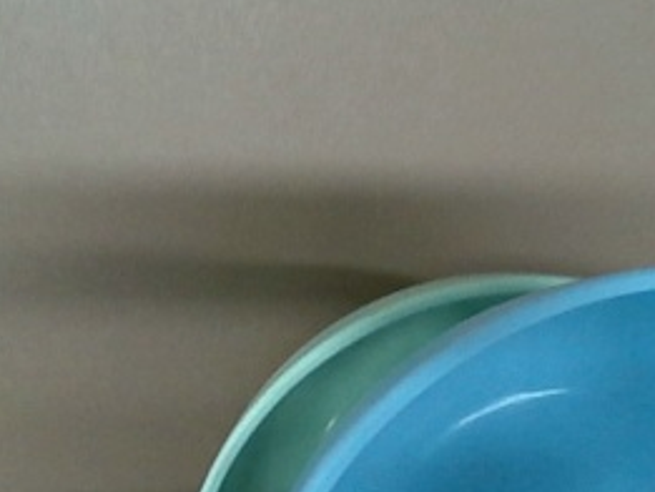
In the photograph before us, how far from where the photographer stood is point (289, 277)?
0.235 metres

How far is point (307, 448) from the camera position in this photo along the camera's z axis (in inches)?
7.89

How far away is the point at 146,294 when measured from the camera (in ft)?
0.761

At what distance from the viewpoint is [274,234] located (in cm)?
23.3

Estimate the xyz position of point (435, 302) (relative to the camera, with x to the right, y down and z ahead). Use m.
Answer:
(0.021, 0.011, 0.193)

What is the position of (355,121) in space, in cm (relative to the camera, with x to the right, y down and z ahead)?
(0.6, -2.9, 23.0)

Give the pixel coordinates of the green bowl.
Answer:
[302, 425]

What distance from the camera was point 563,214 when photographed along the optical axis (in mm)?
240

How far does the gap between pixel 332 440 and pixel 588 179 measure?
0.123m

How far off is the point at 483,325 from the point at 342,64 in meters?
0.104

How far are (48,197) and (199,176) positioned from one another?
35 mm

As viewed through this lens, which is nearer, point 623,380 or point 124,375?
point 623,380

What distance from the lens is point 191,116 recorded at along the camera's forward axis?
0.225 meters

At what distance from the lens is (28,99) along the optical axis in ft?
0.722

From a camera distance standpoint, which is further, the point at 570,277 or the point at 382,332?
the point at 570,277

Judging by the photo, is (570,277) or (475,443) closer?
(475,443)

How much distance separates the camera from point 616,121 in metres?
0.237

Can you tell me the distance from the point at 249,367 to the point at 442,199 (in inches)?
2.46
